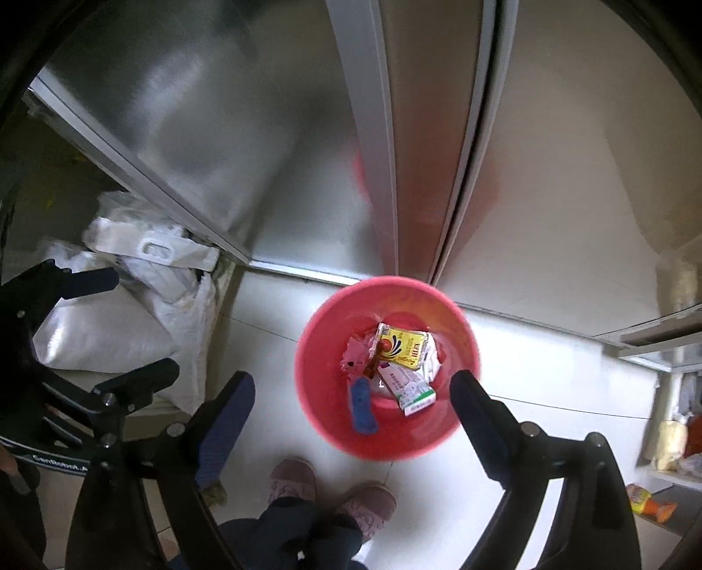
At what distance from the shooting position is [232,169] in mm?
217

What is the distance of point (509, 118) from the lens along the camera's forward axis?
0.318 feet

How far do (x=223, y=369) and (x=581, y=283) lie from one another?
2.146 ft

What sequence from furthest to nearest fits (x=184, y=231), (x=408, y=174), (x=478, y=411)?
(x=184, y=231) → (x=408, y=174) → (x=478, y=411)

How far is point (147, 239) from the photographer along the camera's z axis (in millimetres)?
348

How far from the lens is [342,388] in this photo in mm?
405

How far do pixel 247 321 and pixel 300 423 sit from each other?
0.243m

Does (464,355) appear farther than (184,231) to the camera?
No

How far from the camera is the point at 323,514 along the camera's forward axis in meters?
0.432

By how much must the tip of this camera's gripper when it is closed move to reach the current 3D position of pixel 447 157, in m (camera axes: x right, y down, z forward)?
(0.059, -0.126, 0.017)

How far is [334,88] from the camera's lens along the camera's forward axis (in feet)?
0.371

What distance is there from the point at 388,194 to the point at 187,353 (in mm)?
451

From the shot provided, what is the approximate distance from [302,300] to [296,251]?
0.469 feet

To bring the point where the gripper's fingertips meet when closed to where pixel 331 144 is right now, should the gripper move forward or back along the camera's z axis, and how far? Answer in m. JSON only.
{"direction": "forward", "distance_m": 0.035}

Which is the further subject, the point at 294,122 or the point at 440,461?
the point at 440,461

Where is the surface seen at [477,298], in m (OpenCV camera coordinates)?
(0.202, 0.000, 0.405)

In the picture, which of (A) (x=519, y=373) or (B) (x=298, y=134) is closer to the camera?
(B) (x=298, y=134)

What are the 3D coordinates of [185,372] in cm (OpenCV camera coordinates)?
(-31.8, 14.0, 42.2)

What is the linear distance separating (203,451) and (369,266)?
1.179 ft

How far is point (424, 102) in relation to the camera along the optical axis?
0.358 feet

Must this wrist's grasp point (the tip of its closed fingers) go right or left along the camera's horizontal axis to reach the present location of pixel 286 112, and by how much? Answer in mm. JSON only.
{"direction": "left", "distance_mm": 44}

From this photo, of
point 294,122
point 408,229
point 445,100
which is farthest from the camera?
point 408,229

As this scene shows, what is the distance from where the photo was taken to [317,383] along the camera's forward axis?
1.130ft

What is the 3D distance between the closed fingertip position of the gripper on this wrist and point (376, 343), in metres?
0.307

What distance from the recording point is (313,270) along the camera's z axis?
1.631 ft

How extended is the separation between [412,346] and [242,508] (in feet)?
1.835

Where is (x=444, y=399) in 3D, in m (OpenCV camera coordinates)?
(0.124, 0.138, 0.332)
